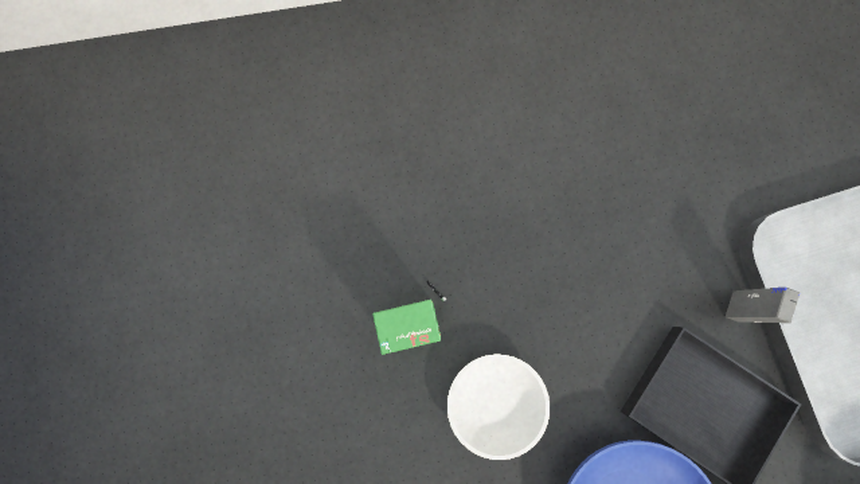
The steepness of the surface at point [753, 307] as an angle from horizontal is 90 deg.
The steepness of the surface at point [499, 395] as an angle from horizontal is 0 deg.
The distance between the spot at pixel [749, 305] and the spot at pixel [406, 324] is 26.4 cm.
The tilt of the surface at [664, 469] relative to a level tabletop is 33 deg.
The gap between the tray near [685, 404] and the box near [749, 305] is 3.0 cm.
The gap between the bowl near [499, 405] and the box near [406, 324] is 2.9 cm.
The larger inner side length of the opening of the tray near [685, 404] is 10.0 cm.
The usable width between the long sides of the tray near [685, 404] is 7.8 cm.
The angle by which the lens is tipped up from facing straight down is 8 deg.
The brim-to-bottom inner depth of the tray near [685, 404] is 1.9 cm.
